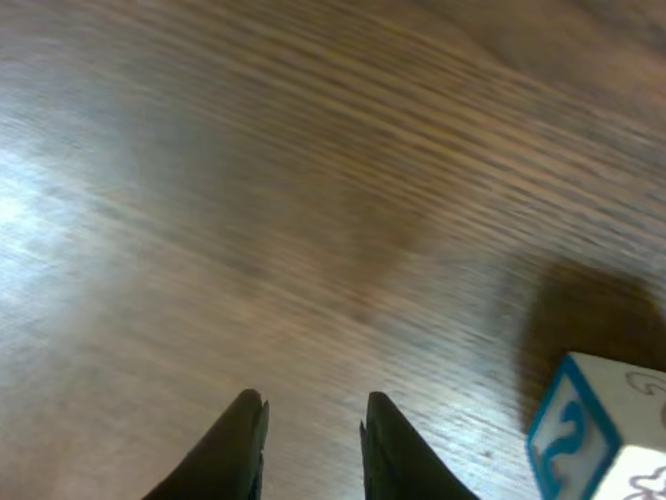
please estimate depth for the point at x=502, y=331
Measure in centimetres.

The camera's distance to the point at x=502, y=331 comes out to 10.6 cm.

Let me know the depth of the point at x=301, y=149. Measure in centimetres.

The camera's distance to the point at x=301, y=149 comes out to 9.8 cm.

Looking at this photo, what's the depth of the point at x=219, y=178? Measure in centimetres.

The camera's distance to the point at x=219, y=178 comes out to 10.3 cm.

